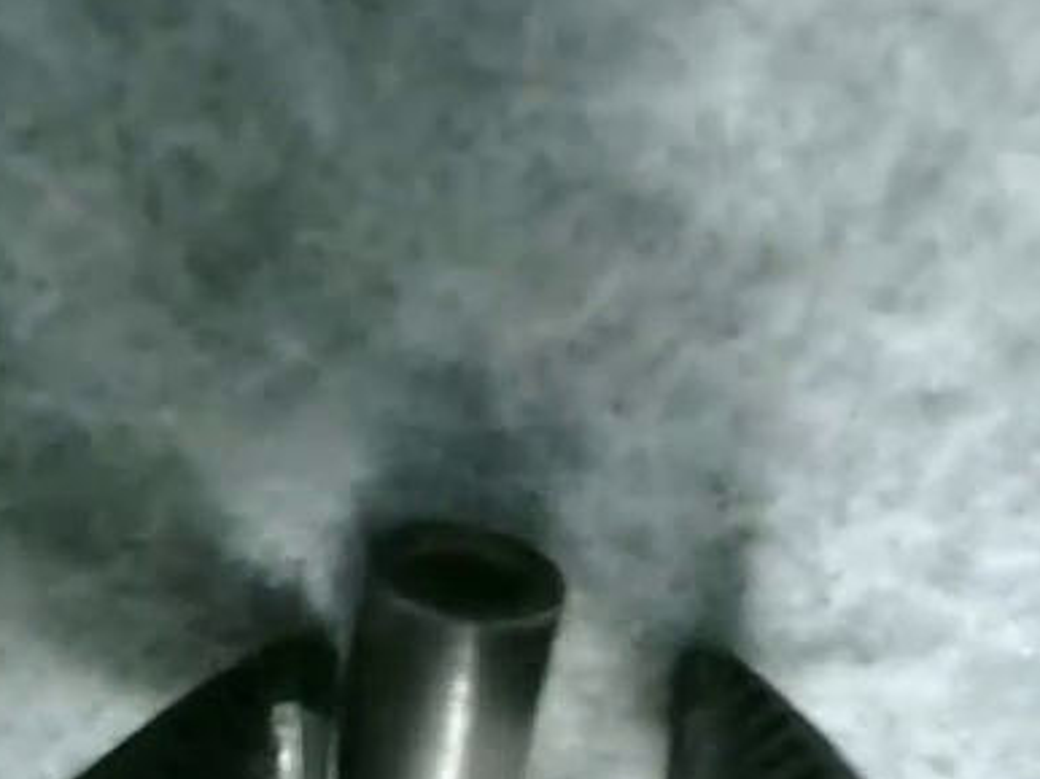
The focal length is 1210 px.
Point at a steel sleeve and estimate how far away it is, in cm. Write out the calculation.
Location: (448, 718)
Opposite edges: (336, 707), (529, 749)
Span in pixels = sqrt((529 - 336)^2 + (749 - 707)^2) = 198 px
Real span ≈ 1.8 cm
Distance from the camera = focal length * real span / span in pixels = 1210 * 1.8 / 198 = 11.0 cm
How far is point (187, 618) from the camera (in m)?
0.113
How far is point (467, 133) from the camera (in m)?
0.091
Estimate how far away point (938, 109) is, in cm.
9.1
